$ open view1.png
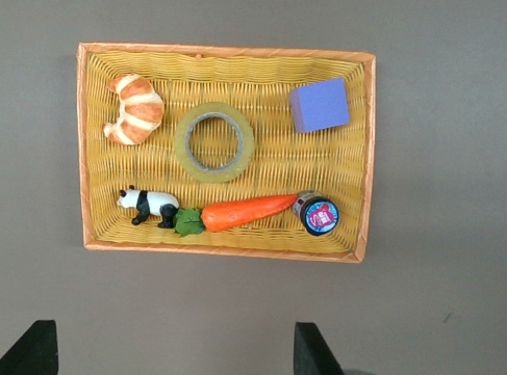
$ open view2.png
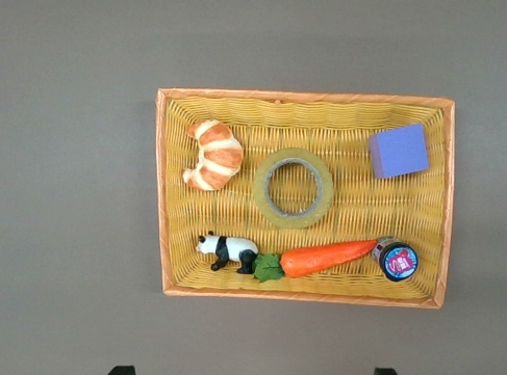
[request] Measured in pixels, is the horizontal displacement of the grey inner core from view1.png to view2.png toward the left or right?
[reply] Right
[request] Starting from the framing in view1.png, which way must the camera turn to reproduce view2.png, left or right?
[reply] Left
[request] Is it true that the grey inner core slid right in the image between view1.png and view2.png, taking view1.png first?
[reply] Yes
